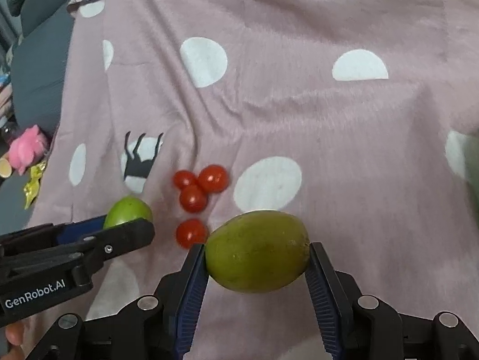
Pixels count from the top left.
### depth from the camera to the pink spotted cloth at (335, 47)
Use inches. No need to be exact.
12

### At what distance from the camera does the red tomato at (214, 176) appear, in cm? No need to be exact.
27

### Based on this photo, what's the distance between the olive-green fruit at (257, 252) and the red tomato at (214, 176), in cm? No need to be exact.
18

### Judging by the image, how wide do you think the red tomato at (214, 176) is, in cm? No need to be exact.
3

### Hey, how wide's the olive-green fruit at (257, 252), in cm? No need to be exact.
4

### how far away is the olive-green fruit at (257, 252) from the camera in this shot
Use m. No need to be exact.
0.10

